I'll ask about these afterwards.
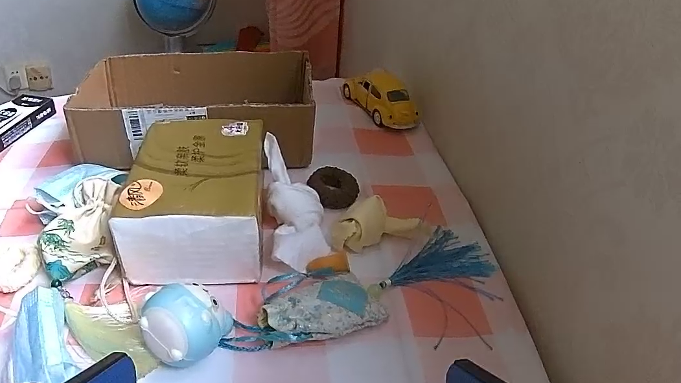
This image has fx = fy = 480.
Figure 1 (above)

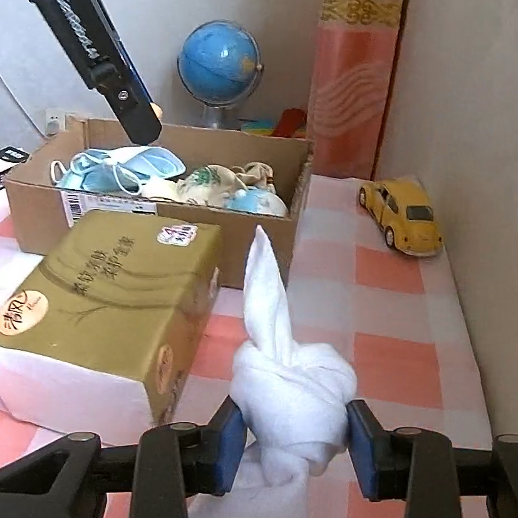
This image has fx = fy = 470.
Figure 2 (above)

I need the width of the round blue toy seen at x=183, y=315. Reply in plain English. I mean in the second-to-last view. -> That'd be about 1.8 inches.
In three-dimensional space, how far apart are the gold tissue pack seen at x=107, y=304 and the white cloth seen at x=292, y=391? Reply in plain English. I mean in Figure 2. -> Best guess: 5.0 inches.
